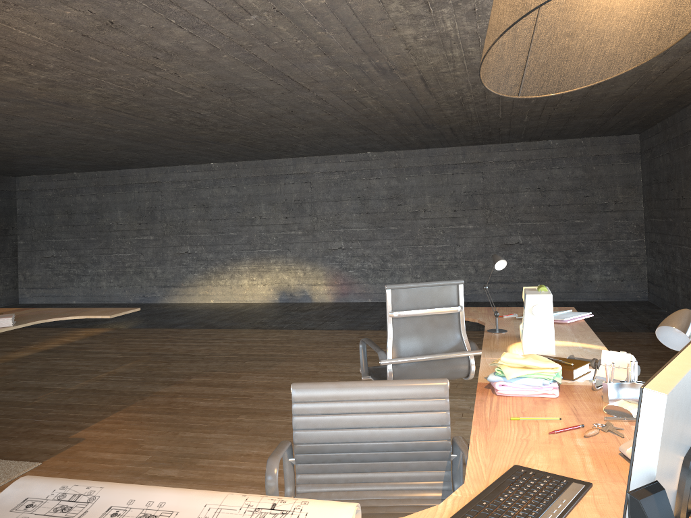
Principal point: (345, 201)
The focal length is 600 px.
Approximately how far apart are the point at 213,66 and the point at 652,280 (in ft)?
24.7

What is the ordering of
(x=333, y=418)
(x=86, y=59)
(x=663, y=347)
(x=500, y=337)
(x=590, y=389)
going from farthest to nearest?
(x=663, y=347) → (x=86, y=59) → (x=500, y=337) → (x=590, y=389) → (x=333, y=418)

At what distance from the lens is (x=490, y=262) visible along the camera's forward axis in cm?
983

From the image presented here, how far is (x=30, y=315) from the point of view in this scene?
14.6 ft

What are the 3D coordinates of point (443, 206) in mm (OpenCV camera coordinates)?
(1656, 94, 10044)

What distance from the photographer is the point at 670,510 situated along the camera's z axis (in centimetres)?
72

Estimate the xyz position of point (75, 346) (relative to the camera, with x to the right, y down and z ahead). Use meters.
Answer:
(-3.18, 1.71, 7.01)

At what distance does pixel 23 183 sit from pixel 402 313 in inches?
451

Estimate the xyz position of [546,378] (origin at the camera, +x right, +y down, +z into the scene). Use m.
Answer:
(0.67, 0.59, 1.99)

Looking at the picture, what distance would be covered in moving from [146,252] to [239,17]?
8952 mm

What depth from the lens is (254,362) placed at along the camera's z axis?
229 inches

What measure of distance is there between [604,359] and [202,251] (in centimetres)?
979

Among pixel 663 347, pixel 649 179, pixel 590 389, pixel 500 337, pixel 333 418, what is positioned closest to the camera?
pixel 333 418

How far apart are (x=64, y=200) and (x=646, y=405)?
41.6ft

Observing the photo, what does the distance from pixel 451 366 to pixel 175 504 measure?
80.9 inches

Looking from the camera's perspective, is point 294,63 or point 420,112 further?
point 420,112

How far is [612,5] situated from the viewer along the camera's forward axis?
3.97 feet

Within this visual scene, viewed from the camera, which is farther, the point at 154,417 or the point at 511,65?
the point at 154,417

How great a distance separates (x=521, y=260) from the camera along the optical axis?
31.9 feet

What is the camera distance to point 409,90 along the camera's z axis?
542 centimetres

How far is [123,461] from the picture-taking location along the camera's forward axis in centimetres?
347

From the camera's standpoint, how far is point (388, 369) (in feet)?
9.94

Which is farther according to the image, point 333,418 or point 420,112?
point 420,112
